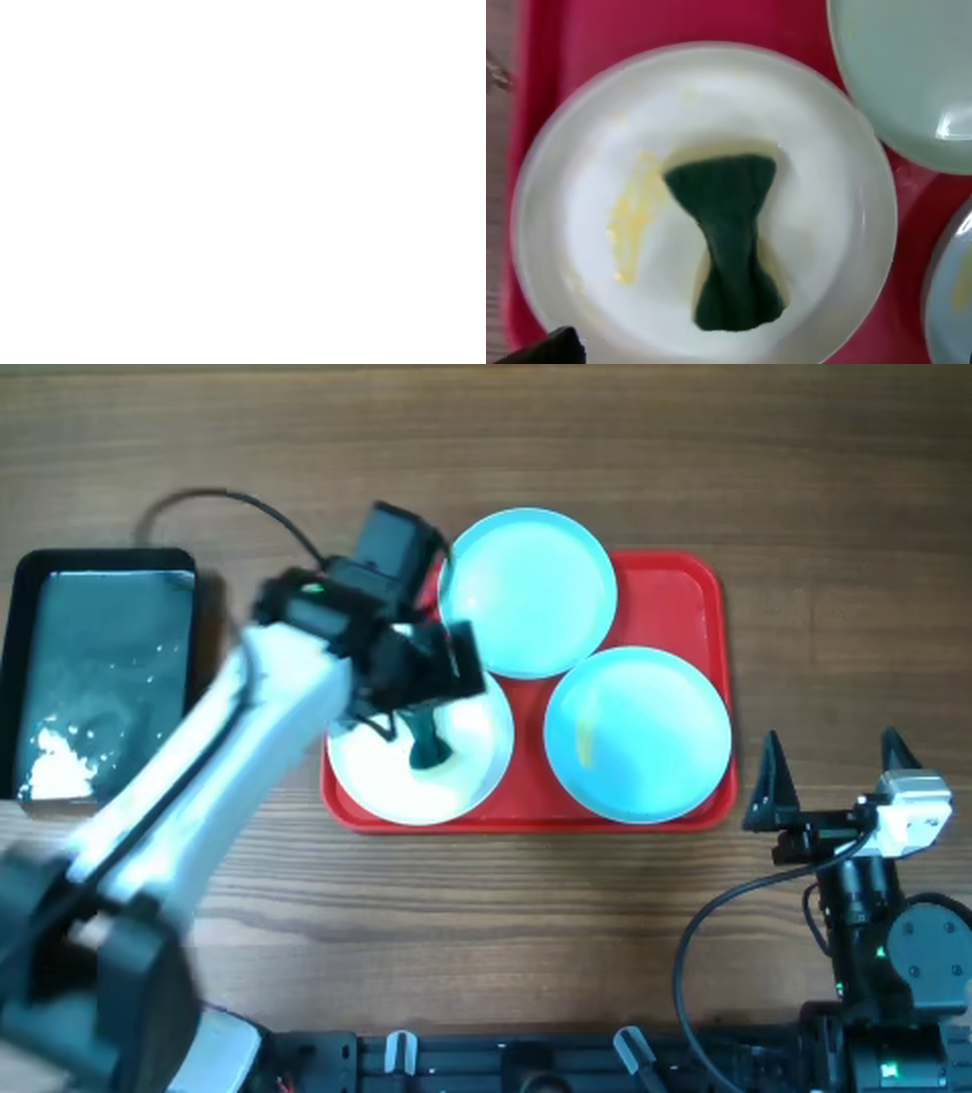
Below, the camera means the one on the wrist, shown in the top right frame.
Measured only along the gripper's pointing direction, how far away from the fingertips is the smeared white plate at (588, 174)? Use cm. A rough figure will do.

10

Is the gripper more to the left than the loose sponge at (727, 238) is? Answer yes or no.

no

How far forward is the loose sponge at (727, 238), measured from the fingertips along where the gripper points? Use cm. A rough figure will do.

9

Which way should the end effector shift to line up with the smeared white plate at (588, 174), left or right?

left

